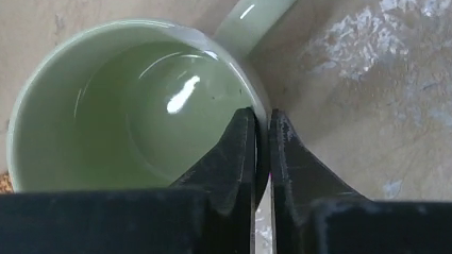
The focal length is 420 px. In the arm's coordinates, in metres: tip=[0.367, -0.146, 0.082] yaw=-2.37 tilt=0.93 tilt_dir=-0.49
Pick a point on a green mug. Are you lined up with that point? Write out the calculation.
Green mug: at (130, 100)
Spot straight below the gripper: (315, 104)
Gap right in the picture ≈ -0.065 m
Gap up in the picture ≈ 0.005 m
Picture right, in the arm's axes = (cos(yaw), sin(yaw)) = (cos(-2.37), sin(-2.37)) = (-0.717, -0.697)
Picture up, in the arm's axes = (-sin(yaw), cos(yaw)) = (0.697, -0.717)
Move = gap right × picture right + gap up × picture up = -0.065 × (-0.717, -0.697) + 0.005 × (0.697, -0.717) = (0.050, 0.042) m
Goal = tip + move = (0.367, -0.146) + (0.050, 0.042) = (0.417, -0.104) m
Length of the move = √(0.050² + 0.042²) = 0.065 m
Lined up (within 0.02 m)? 0.065 ≥ 0.02, so no
